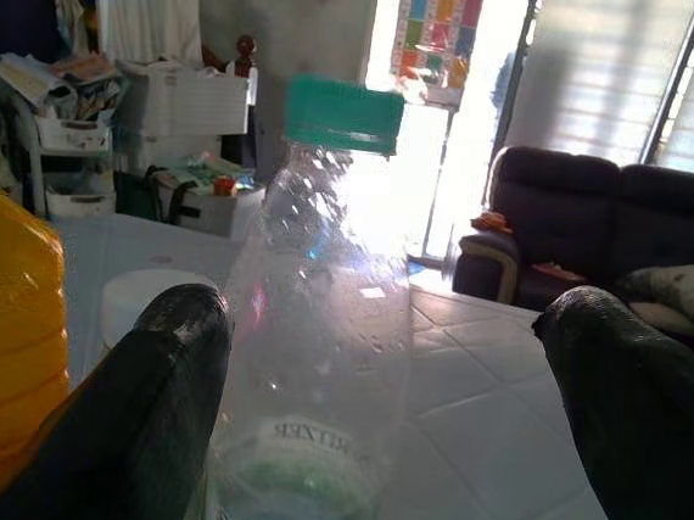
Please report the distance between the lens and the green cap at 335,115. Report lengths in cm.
12.6 centimeters
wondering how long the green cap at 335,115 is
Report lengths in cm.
3.0 centimeters
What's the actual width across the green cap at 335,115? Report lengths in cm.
1.6 centimeters
